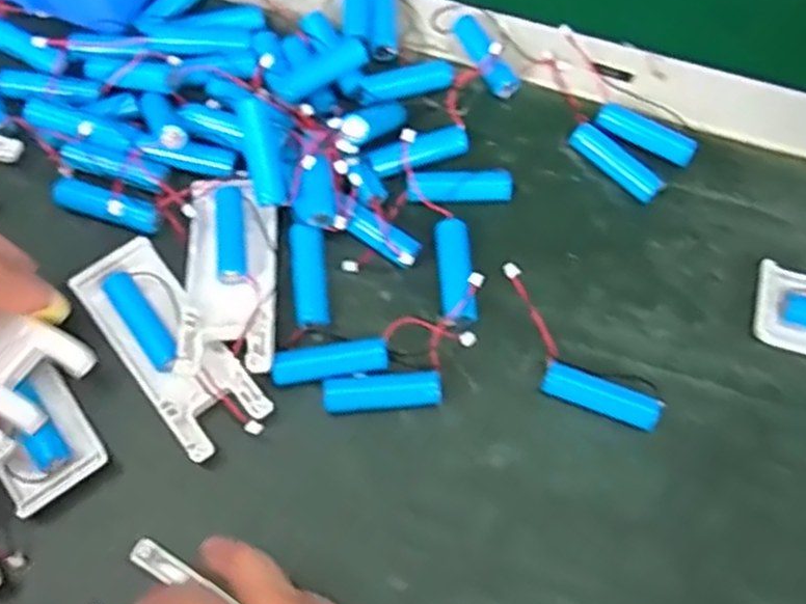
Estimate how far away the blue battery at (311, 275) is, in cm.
38.1
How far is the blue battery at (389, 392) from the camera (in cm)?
35.9
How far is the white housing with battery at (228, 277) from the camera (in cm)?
36.7
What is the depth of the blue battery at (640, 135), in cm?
42.1
